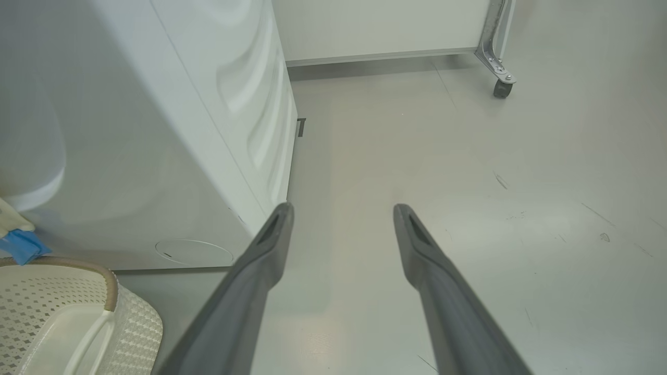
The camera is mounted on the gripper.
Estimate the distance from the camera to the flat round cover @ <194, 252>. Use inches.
~15.4in
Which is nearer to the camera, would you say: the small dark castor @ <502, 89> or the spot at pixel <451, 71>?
The small dark castor @ <502, 89>
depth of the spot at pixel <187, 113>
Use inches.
~8.7in
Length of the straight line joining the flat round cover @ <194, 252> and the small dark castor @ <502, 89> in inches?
~35.0in
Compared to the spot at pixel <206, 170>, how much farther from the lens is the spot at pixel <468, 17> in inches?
~19.7in
